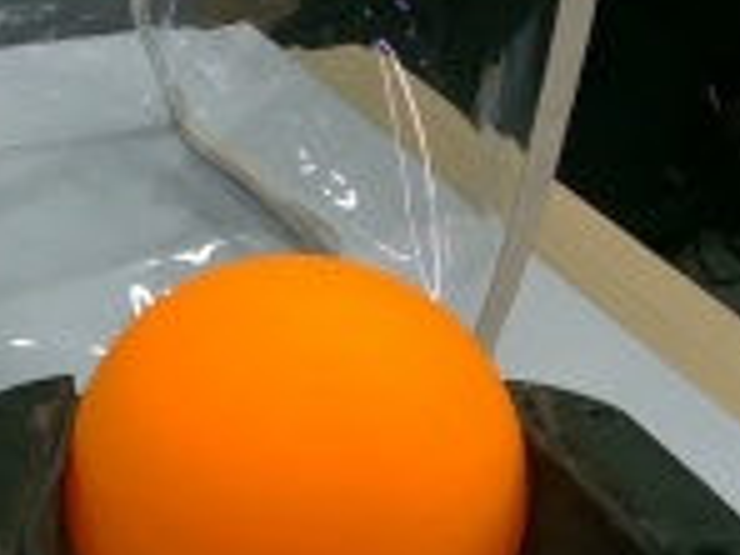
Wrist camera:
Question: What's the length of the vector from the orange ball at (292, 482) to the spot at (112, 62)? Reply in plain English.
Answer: ~49.4 centimeters

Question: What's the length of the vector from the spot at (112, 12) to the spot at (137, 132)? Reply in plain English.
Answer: ~5.7 centimeters

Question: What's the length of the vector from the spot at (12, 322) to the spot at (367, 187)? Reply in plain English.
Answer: ~19.2 centimeters

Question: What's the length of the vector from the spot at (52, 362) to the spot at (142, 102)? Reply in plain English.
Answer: ~19.2 centimeters

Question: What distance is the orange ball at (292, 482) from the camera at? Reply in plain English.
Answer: 7.0 centimeters or so.

